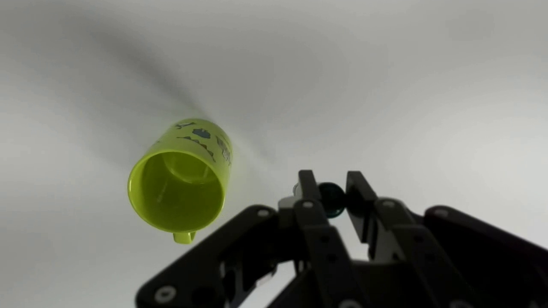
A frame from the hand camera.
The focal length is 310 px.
more remote of the point at (240,74) and the point at (474,182) = the point at (474,182)
the point at (464,155) camera range = 0.381 meters
the point at (61,271) observed depth = 0.427 meters
direct distance the point at (17,115)–the point at (61,271) = 0.220 meters
the point at (156,100) camera distance = 0.339 meters
the point at (510,78) camera depth = 0.345 meters
